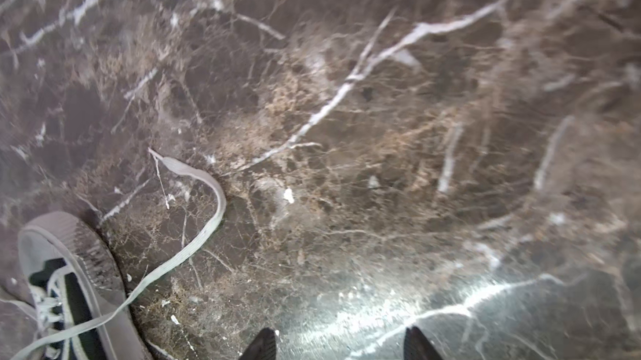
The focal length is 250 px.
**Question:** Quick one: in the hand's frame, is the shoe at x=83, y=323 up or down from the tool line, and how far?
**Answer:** Down: 11.1 cm

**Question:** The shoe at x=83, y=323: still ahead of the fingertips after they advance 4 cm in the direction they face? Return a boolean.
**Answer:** True

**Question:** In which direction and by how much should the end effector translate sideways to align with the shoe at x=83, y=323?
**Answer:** Left: 23.7 cm

